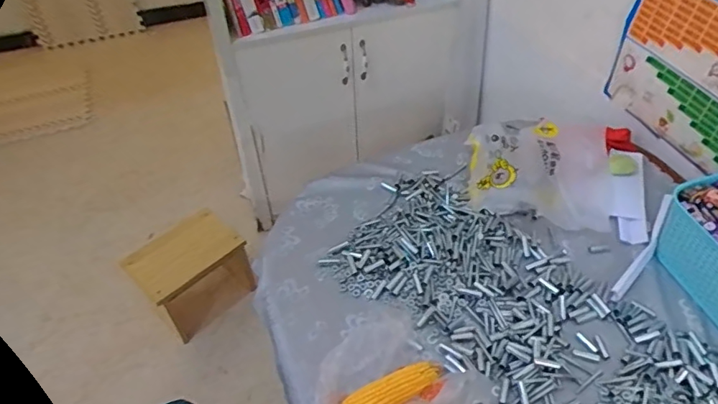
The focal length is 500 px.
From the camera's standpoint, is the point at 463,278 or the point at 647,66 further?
the point at 647,66

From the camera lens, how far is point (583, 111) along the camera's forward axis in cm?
129.0

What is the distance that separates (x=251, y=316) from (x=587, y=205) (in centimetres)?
115.9

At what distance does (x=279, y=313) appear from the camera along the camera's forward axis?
34.28 inches

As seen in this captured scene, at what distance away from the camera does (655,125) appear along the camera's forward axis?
1.100 meters

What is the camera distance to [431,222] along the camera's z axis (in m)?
0.975

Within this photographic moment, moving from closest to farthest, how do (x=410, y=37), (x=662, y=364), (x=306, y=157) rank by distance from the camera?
(x=662, y=364) → (x=410, y=37) → (x=306, y=157)

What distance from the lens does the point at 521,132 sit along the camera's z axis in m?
1.103

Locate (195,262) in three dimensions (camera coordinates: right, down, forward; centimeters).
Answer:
(-49.1, 18.1, 152.2)

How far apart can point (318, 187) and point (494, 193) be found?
37.6 cm

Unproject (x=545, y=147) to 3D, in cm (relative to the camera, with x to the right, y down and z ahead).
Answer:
(36.4, -10.7, 97.4)

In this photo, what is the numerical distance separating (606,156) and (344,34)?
0.861m

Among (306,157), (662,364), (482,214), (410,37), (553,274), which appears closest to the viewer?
(662,364)

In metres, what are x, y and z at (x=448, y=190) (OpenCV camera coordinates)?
(0.187, -0.025, 1.050)

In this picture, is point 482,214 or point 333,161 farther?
point 333,161

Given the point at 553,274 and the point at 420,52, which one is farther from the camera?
the point at 420,52

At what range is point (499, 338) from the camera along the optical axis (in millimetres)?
798

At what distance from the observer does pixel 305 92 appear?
163.8 cm

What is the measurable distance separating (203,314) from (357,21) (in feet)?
3.578

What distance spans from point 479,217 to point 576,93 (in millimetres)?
560

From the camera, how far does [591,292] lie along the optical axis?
0.856 m

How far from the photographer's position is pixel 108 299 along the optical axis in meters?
1.692

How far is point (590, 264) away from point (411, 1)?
3.568 ft
